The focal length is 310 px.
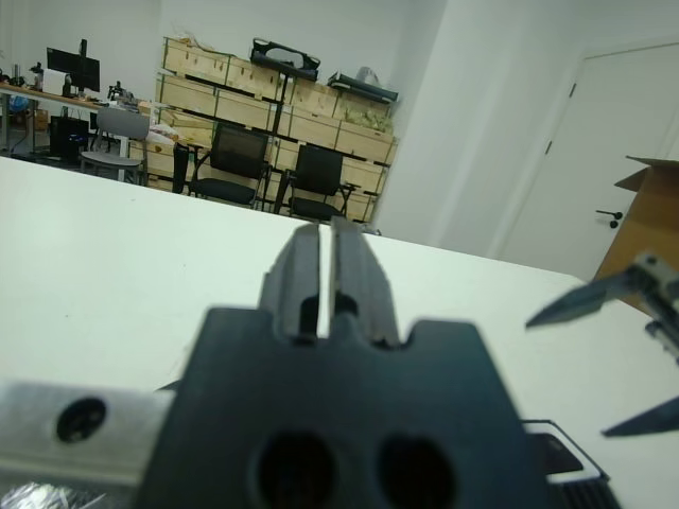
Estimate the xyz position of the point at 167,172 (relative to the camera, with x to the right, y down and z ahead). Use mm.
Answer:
(-1359, -741, 2764)

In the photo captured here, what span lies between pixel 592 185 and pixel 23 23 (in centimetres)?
526.9

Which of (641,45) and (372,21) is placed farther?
(372,21)

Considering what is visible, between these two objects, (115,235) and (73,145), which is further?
(73,145)

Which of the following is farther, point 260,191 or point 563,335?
point 260,191

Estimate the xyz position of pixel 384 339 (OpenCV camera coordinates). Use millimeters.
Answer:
(13, 17, 64)

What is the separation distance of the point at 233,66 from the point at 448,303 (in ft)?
9.69

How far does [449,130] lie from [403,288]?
2513 mm

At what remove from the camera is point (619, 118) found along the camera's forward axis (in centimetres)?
190.4

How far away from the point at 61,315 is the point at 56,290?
41mm

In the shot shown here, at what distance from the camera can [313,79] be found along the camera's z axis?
8.884 ft

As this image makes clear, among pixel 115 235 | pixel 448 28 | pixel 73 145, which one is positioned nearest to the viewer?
pixel 115 235

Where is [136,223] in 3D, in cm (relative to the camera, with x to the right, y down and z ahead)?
(-26.6, -4.7, 45.0)

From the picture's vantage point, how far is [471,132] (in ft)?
8.26

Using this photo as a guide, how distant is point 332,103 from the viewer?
9.276 ft

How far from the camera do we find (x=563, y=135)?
2.26m

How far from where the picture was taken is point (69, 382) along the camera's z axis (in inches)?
7.44

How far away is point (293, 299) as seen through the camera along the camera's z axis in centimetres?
7.5

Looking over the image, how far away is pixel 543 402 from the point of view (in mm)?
301

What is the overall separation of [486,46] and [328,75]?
1.32 metres

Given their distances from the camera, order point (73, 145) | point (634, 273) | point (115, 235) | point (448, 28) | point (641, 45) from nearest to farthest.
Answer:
point (634, 273)
point (115, 235)
point (641, 45)
point (448, 28)
point (73, 145)

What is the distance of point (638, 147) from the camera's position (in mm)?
1778

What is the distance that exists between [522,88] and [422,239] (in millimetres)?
1357
